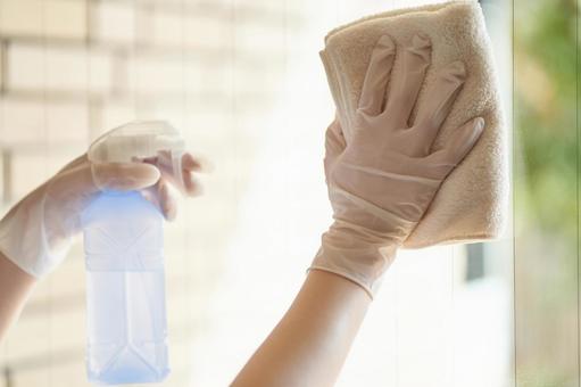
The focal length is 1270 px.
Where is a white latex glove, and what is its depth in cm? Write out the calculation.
Position in the image: (390, 163)
Opposite edges: (347, 277), (429, 42)
Size in the image = sqrt((429 - 347)**2 + (277 - 42)**2) = 249 px
Physical size ~ 22.5 cm
Depth = focal length * physical size / size in the image = 1270 * 22.5 / 249 = 114.8 cm
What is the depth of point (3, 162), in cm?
115.0
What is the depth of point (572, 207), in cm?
152.5
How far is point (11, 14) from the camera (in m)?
1.15
